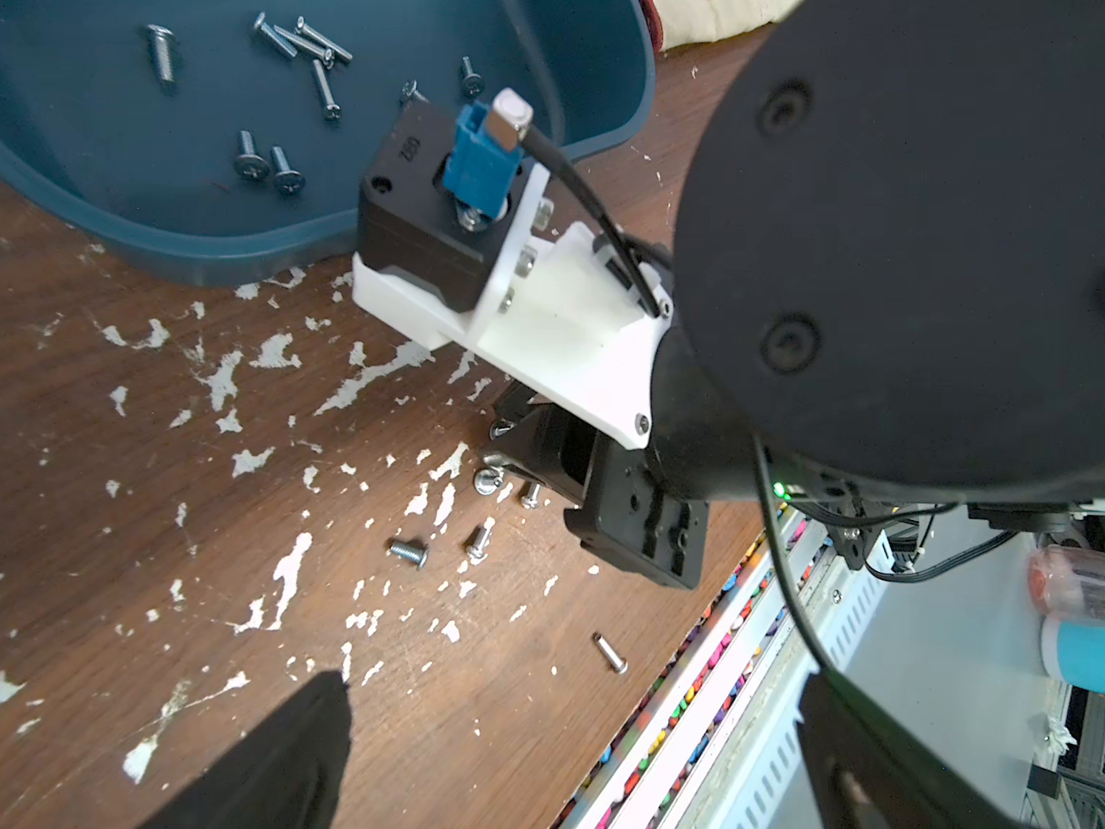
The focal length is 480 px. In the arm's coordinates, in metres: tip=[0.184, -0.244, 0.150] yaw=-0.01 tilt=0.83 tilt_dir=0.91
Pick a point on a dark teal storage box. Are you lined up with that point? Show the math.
Dark teal storage box: pixel (31, 73)
Spot straight below the gripper: (395, 592)
Error right in the picture ≈ -0.126 m
Error up in the picture ≈ 0.166 m
Picture right, in the arm's axes = (cos(yaw), sin(yaw)) = (cos(-0.01), sin(-0.01)) = (1.000, -0.010)
Picture up, in the arm's axes = (-sin(yaw), cos(yaw)) = (0.010, 1.000)
Move = error right * picture right + error up * picture up = -0.126 * (1.000, -0.010) + 0.166 * (0.010, 1.000) = (-0.124, 0.167) m
Goal = tip + move = (0.184, -0.244) + (-0.124, 0.167) = (0.060, -0.077) m
Distance to move = sqrt((-0.124)^2 + 0.167^2) = 0.208 m
Lined up (within 0.02 m)? 0.208 >= 0.02, so no
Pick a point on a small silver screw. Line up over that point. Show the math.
Small silver screw: pixel (403, 549)
Spot straight below the gripper: (395, 592)
Error right in the picture ≈ 0.002 m
Error up in the picture ≈ 0.017 m
Picture right, in the arm's axes = (cos(yaw), sin(yaw)) = (cos(-0.01), sin(-0.01)) = (1.000, -0.010)
Picture up, in the arm's axes = (-sin(yaw), cos(yaw)) = (0.010, 1.000)
Move = error right * picture right + error up * picture up = 0.002 * (1.000, -0.010) + 0.017 * (0.010, 1.000) = (0.002, 0.017) m
Goal = tip + move = (0.184, -0.244) + (0.002, 0.017) = (0.186, -0.227) m
Distance to move = sqrt(0.002^2 + 0.017^2) = 0.017 m
Already lined up (within 0.02 m)? 0.017 < 0.02, so yes
